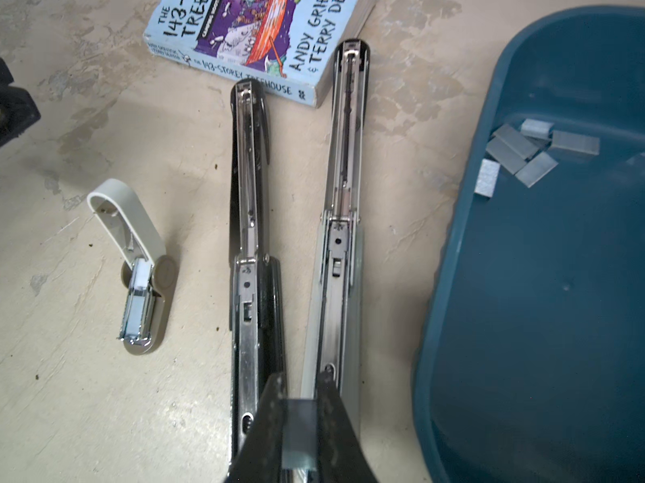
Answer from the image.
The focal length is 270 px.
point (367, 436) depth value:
164 mm
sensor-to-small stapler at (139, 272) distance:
181 mm
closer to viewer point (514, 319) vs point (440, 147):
Point (514, 319)
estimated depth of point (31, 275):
212 mm
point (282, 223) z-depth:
206 mm
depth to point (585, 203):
190 mm
